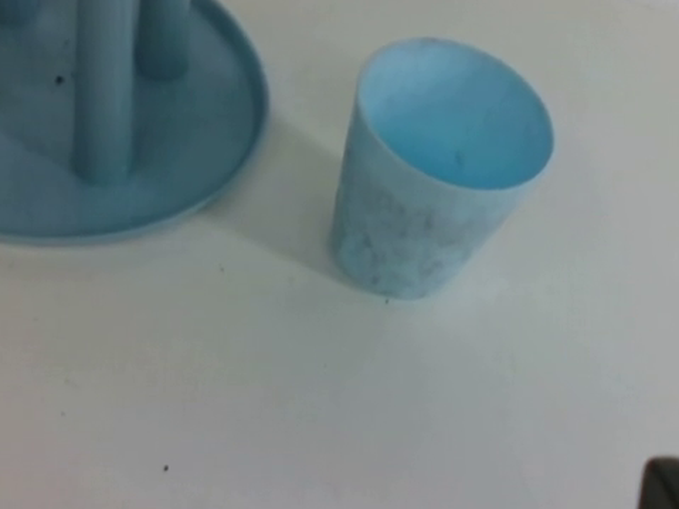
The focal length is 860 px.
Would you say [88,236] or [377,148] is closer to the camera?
[377,148]

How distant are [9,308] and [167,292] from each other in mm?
58

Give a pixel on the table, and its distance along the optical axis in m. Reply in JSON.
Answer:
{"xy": [336, 428], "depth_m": 0.329}

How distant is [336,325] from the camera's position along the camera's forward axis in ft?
1.173

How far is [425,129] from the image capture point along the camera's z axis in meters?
0.367

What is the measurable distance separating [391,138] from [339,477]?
14.0 centimetres

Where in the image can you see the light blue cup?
(434, 166)

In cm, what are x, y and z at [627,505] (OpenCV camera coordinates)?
(11.5, 10.1, 34.1)

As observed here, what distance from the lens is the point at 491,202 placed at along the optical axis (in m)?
0.306

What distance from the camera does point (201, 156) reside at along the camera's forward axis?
392 millimetres

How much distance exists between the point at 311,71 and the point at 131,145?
12.4cm

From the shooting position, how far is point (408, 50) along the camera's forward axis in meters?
0.337

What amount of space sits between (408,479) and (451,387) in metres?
0.047

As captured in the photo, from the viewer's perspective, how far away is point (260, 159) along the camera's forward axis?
403 mm

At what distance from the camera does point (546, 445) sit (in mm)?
348

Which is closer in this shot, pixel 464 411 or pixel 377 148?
pixel 377 148

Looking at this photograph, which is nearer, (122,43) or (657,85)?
(122,43)

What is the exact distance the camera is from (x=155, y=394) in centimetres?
31.9

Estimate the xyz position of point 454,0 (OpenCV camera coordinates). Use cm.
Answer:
(6.9, -15.2, 52.5)
